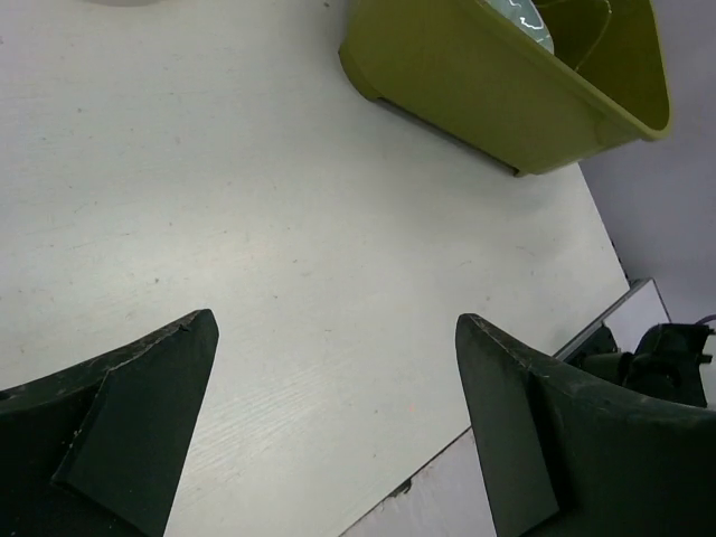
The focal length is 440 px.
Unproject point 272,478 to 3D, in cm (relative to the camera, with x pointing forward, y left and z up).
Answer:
(33.6, 5.9, -15.8)

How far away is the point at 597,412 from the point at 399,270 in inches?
15.20

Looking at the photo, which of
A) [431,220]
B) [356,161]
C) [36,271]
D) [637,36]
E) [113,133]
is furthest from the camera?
[637,36]

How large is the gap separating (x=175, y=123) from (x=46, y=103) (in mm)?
87

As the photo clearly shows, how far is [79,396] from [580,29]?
74.6 centimetres

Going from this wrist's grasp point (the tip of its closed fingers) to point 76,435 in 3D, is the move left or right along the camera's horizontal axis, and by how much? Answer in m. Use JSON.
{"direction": "left", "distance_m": 0.042}

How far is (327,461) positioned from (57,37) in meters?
0.388

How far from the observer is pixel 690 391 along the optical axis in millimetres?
445

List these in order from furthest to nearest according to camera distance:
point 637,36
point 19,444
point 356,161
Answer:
point 637,36, point 356,161, point 19,444

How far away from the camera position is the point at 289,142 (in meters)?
0.412

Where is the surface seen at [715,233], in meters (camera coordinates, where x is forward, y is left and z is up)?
(0.651, -0.549, 0.059)

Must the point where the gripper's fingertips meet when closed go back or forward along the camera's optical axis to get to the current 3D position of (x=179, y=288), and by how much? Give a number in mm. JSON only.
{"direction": "forward", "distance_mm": 182}

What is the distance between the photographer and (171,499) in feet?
0.384

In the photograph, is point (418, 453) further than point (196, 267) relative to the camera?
Yes

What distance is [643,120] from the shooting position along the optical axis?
0.515 m

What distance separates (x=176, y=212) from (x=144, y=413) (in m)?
0.269

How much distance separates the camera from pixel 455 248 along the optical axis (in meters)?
0.502

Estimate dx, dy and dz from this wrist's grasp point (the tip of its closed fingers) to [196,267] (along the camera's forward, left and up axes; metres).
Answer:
(0.192, 0.114, 0.020)

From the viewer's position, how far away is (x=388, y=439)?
39.9 cm

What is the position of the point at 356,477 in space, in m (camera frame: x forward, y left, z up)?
(0.374, -0.006, -0.175)

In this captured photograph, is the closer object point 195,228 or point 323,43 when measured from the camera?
point 195,228

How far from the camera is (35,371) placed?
273 mm

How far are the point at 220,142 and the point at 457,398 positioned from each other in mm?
337

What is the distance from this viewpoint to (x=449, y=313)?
0.474 metres

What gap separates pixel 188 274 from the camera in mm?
337

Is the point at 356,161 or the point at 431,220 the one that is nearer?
the point at 356,161

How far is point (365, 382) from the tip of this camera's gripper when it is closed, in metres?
0.264
